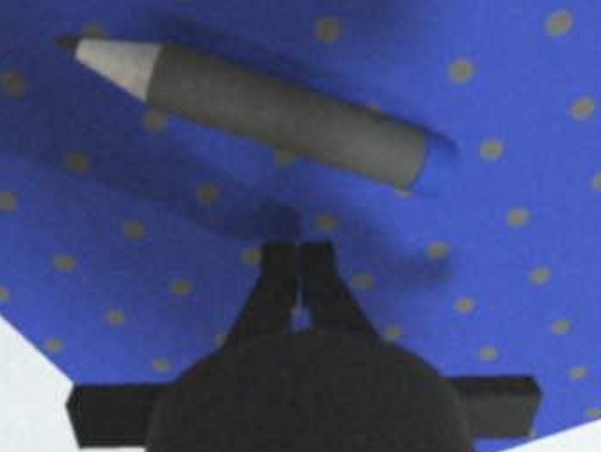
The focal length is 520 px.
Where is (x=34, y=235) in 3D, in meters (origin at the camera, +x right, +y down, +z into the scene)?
(-0.084, 0.003, 0.165)

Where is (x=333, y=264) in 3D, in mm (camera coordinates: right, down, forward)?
(9, 10, 152)

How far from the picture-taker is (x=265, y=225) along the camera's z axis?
166mm

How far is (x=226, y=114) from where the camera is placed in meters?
0.125

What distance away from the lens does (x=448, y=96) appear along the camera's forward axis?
14.3 cm

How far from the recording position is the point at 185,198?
159 mm

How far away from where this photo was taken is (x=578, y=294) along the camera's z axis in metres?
0.187

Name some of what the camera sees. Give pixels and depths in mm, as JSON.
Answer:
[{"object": "marker", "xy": [274, 113], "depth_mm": 126}]

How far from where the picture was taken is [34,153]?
0.149m

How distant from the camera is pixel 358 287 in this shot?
0.596ft

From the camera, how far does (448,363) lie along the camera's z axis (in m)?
0.205
